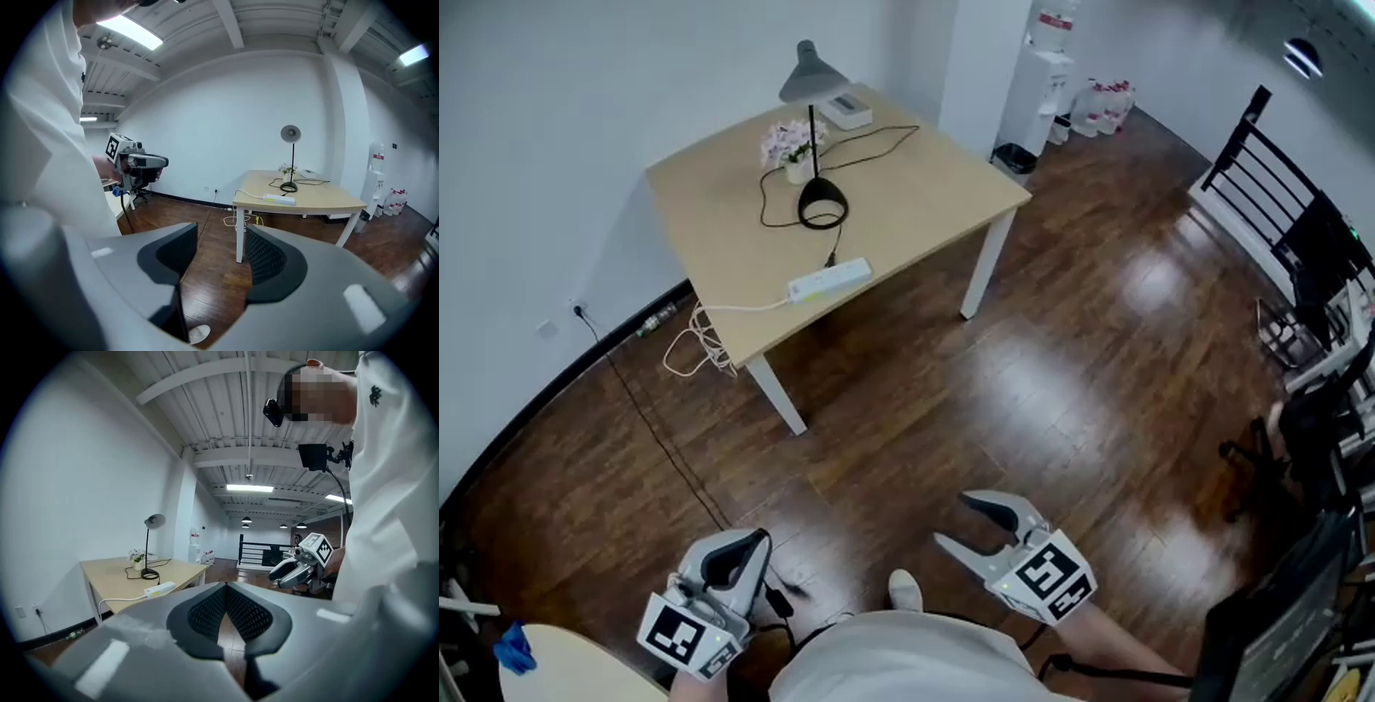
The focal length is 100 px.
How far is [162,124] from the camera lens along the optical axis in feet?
6.433

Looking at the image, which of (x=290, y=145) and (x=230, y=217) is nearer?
(x=290, y=145)

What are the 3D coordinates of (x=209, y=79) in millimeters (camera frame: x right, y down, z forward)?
(-177, -1572, 1357)

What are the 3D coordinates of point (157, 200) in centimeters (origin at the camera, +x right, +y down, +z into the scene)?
(-157.8, 68.0, 235.9)

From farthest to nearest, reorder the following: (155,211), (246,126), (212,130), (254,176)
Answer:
(155,211) > (212,130) > (246,126) > (254,176)

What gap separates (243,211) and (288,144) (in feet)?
3.799

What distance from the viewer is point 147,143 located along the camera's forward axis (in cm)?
232.4

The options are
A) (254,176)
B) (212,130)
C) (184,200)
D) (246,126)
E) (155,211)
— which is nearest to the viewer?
(254,176)

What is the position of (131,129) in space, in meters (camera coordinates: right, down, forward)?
(-2.800, -1.409, 2.518)

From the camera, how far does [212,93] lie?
141.2cm

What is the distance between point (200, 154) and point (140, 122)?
215.7 centimetres

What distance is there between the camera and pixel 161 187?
2.535 metres

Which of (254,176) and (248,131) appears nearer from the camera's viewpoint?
(254,176)

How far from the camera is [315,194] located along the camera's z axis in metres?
0.599

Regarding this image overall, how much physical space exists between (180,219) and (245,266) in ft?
4.199

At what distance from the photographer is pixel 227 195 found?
5.878 feet

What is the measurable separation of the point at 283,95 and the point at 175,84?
1.962 metres

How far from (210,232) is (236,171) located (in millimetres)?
1001

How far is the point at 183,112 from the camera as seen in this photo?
5.552 ft

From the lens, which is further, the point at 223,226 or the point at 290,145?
the point at 223,226

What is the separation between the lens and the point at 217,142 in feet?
5.288

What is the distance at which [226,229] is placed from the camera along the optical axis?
1392 mm

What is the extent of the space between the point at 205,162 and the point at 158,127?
1431 mm
